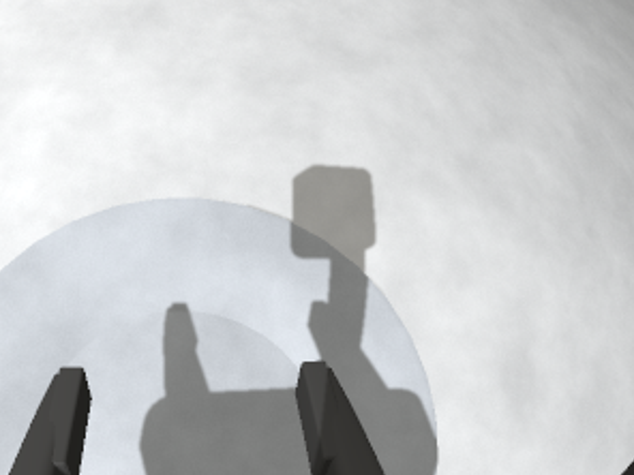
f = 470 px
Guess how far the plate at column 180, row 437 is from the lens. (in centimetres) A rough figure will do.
Approx. 19cm.
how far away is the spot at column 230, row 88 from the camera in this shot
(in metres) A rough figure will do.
Approx. 0.27m.
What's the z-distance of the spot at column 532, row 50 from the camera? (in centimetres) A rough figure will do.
Approx. 39cm.
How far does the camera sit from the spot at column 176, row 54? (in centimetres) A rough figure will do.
Approx. 27cm.
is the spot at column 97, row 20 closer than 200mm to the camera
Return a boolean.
False
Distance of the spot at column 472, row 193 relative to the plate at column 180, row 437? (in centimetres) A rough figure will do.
Approx. 22cm.
